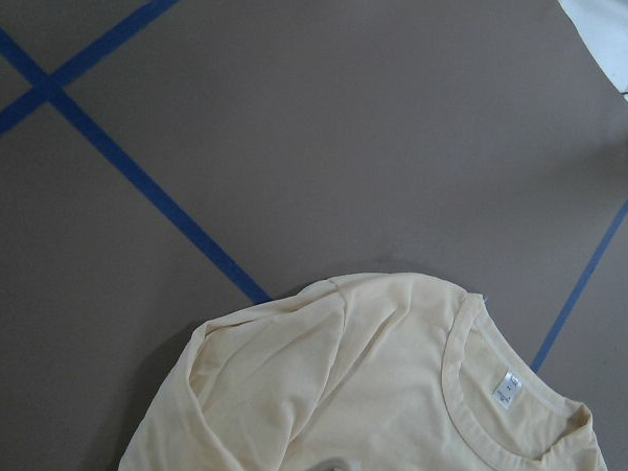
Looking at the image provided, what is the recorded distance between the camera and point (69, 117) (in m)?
0.271

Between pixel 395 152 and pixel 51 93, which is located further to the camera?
pixel 395 152

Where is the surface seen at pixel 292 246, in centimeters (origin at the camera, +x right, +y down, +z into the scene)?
(-1.5, 0.8, 32.4)

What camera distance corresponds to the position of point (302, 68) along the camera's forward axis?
13.32 inches

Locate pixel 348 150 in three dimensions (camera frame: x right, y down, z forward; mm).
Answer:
(25, -61, 349)

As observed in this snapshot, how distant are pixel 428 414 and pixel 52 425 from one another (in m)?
0.250

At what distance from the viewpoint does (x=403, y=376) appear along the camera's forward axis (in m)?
0.354

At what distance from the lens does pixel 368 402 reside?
339 millimetres

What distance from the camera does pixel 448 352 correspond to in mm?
373

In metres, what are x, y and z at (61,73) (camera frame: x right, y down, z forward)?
(-0.141, -0.090, 0.271)

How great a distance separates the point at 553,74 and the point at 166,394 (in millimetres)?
426

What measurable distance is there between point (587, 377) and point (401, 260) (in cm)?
23.0

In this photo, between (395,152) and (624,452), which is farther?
(624,452)

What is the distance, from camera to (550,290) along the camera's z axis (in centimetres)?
42.8

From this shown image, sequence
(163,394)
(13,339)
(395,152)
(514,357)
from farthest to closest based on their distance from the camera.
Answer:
(514,357) → (395,152) → (163,394) → (13,339)

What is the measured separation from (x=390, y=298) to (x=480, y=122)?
171 mm

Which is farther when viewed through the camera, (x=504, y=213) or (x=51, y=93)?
(x=504, y=213)

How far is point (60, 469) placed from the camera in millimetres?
255

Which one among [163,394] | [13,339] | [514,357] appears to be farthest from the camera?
[514,357]

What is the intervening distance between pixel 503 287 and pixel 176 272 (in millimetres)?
267

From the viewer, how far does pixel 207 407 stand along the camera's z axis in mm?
289

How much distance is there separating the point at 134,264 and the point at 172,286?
25mm

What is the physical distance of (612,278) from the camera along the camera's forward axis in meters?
0.468
